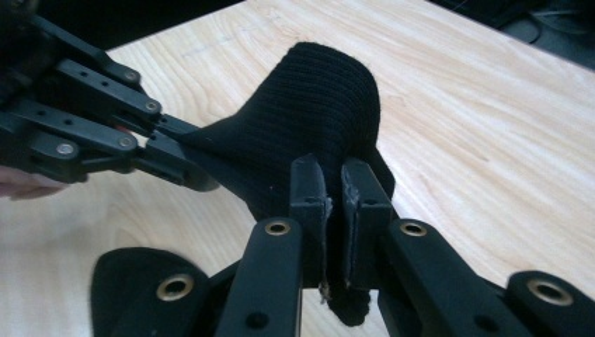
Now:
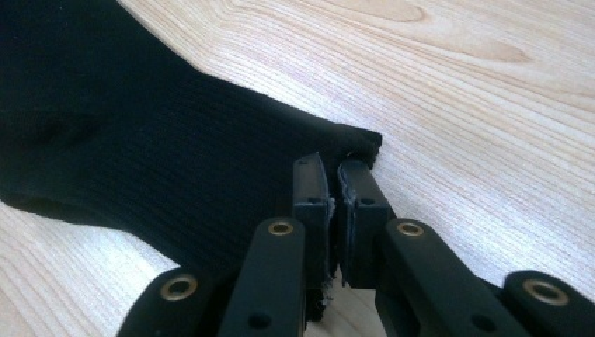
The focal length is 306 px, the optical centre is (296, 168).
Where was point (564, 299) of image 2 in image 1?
on the gripper
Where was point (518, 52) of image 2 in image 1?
out of view
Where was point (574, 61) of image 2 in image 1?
out of view
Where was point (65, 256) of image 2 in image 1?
out of view
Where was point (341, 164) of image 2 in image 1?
on the gripper
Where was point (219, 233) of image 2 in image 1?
out of view
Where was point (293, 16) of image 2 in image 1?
hidden
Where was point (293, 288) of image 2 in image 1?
on the gripper
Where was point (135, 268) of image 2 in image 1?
out of view
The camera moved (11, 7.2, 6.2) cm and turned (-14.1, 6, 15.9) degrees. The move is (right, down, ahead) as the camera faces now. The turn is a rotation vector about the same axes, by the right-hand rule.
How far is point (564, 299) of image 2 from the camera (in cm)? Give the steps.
Match in image 1: it moves with the camera, so can't triangulate
Depth by eye ~ 5.3 cm
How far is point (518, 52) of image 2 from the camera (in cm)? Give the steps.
Match in image 1: out of view, so can't triangulate
Depth by eye ~ 14.0 cm
